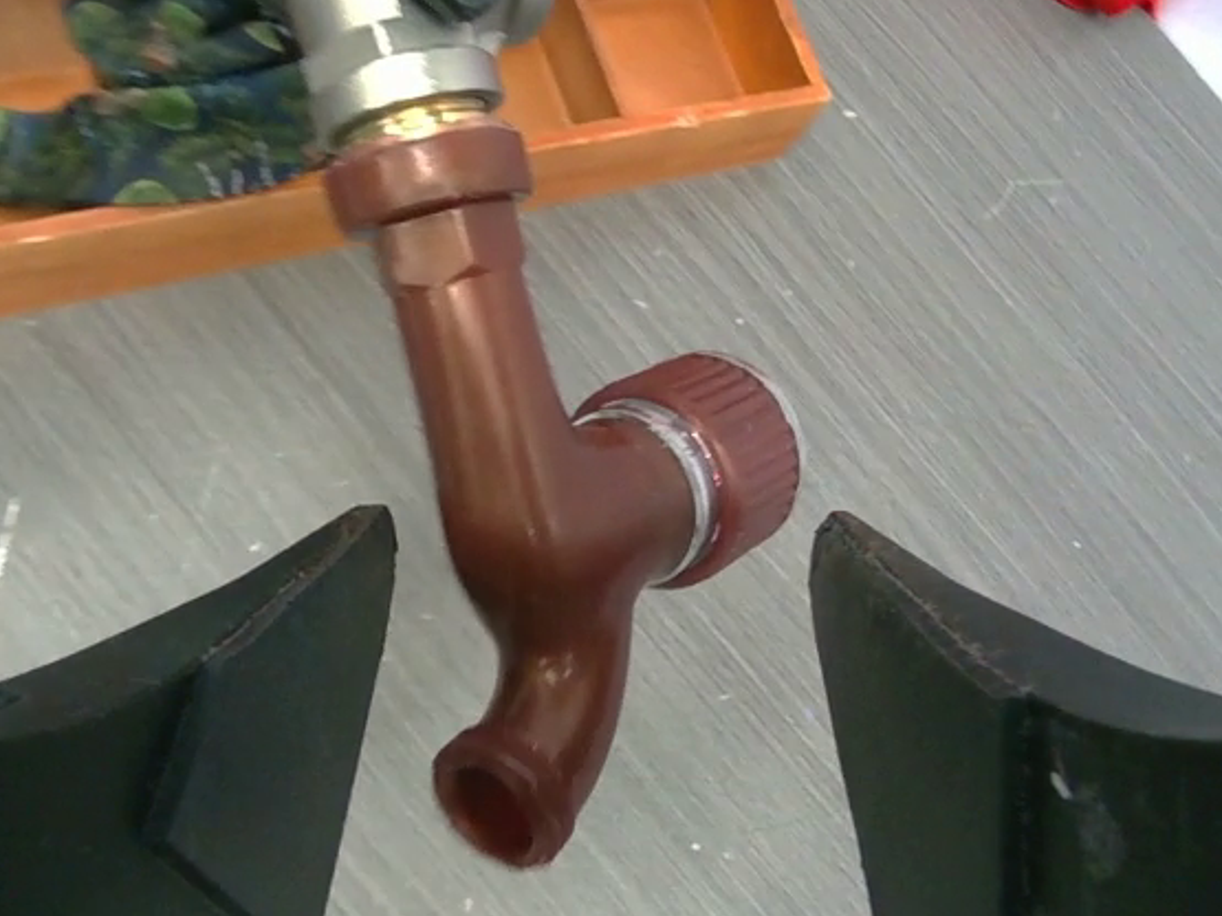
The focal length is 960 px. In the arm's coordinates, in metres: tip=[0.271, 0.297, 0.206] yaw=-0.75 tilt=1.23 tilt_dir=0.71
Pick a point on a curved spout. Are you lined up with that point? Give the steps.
Curved spout: pixel (602, 503)
Spot straight below the gripper: (594, 532)
Error right in the picture ≈ -0.004 m
Error up in the picture ≈ -0.001 m
Picture right, in the arm's axes = (cos(yaw), sin(yaw)) = (cos(-0.75), sin(-0.75)) = (0.732, -0.682)
Picture up, in the arm's axes = (-sin(yaw), cos(yaw)) = (0.682, 0.732)
Move = error right × picture right + error up × picture up = -0.004 × (0.732, -0.682) + (-0.001) × (0.682, 0.732) = (-0.004, 0.002) m
Target = tip + move = (0.271, 0.297) + (-0.004, 0.002) = (0.267, 0.299) m
Length of the move = √((-0.004)² + 0.002²) = 0.004 m
Lined up (within 0.02 m)? 0.004 < 0.02, so yes
